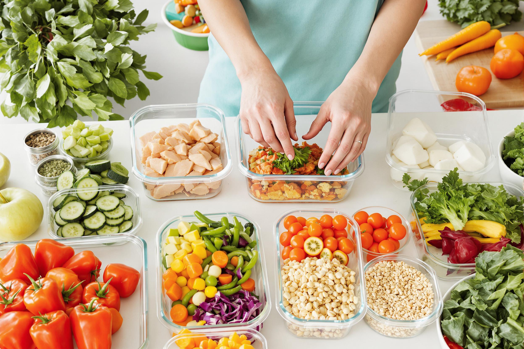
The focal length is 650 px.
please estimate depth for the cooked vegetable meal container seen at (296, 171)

It's 1008 mm away.

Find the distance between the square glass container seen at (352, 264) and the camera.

Around 937 mm.

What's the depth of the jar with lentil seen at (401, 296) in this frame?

Its depth is about 888 mm.

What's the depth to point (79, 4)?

The camera is 1486 mm from point (79, 4).

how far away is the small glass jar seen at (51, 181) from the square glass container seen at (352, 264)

Estimated: 480 mm.

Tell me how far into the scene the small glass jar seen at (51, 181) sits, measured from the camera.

The depth is 1004 mm.

